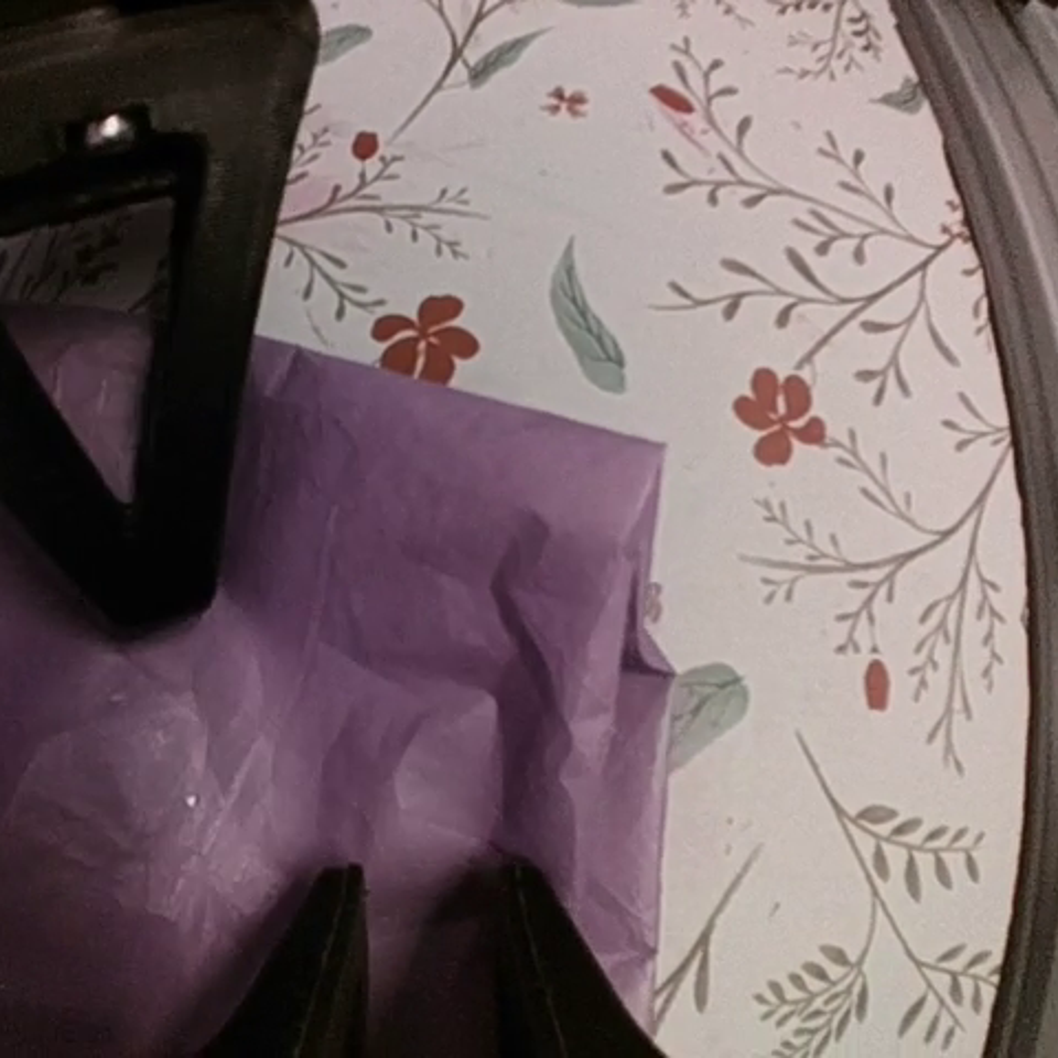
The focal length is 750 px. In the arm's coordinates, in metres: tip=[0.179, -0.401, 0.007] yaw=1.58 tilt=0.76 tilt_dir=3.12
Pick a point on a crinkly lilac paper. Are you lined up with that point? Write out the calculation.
Crinkly lilac paper: pixel (27, 836)
Going straight down, the gripper lands at: (432, 896)
Error right in the image ≈ -0.059 m
Error up in the image ≈ 0.005 m
Image right, in the arm's axes = (cos(yaw), sin(yaw)) = (cos(1.58), sin(1.58)) = (-0.009, 1.000)
Image up, in the arm's axes = (-sin(yaw), cos(yaw)) = (-1.000, -0.009)
Move = error right × image right + error up × image up = -0.059 × (-0.009, 1.000) + 0.005 × (-1.000, -0.009) = (-0.004, -0.059) m
Goal = tip + move = (0.179, -0.401) + (-0.004, -0.059) = (0.175, -0.460) m
Length of the move = √((-0.004)² + (-0.059)²) = 0.059 m
Lined up (within 0.02 m)? 0.059 ≥ 0.02, so no
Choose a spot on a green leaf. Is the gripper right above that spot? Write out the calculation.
Green leaf: pixel (585, 331)
Going straight down, the gripper lands at: (432, 896)
Error right in the image ≈ 0.027 m
Error up in the image ≈ 0.090 m
Image right, in the arm's axes = (cos(yaw), sin(yaw)) = (cos(1.58), sin(1.58)) = (-0.009, 1.000)
Image up, in the arm's axes = (-sin(yaw), cos(yaw)) = (-1.000, -0.009)
Move = error right × image right + error up × image up = 0.027 × (-0.009, 1.000) + 0.090 × (-1.000, -0.009) = (-0.090, 0.026) m
Goal = tip + move = (0.179, -0.401) + (-0.090, 0.026) = (0.089, -0.375) m
Length of the move = √((-0.090)² + 0.026²) = 0.094 m
Lined up (within 0.02 m)? 0.094 ≥ 0.02, so no
